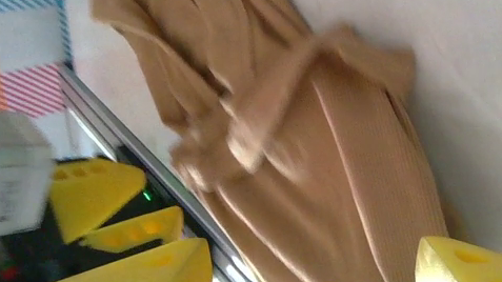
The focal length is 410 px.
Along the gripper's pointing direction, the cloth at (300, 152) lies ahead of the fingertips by 11.6 centimetres.
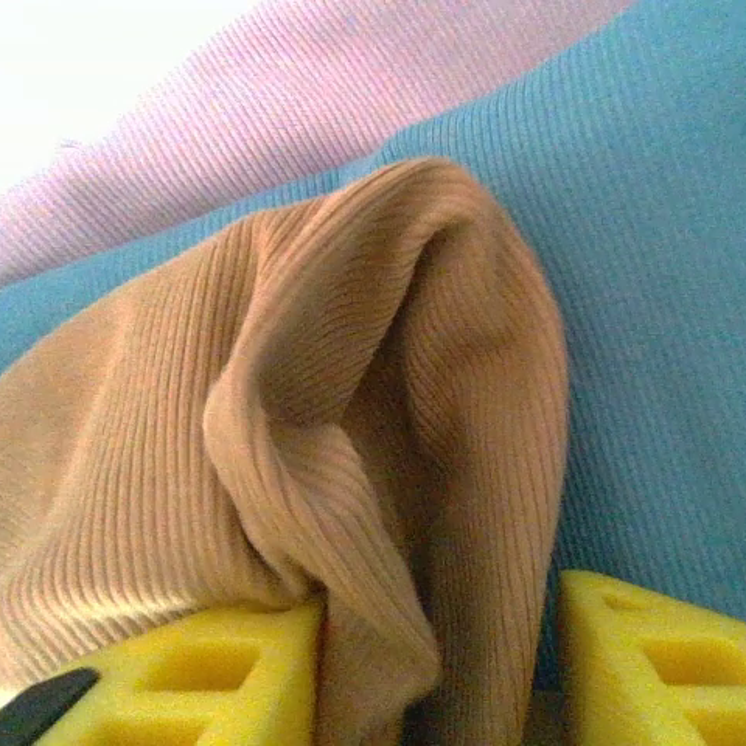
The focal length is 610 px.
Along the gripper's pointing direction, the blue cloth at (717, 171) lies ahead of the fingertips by 2.7 centimetres.
